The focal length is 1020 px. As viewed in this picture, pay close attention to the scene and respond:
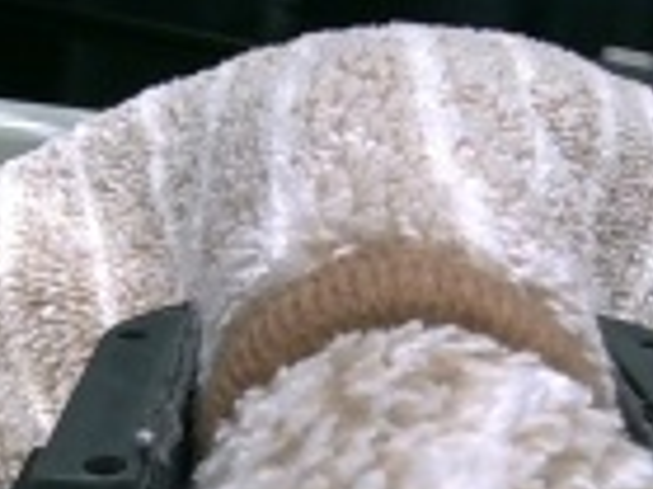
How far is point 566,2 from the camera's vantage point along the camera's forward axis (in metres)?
1.613

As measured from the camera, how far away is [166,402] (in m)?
0.092

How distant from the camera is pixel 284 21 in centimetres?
209.4

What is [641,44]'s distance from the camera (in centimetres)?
161.9

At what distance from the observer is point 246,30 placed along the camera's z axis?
6.877 ft

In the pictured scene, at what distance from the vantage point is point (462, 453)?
7.2 cm

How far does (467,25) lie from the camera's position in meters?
1.624
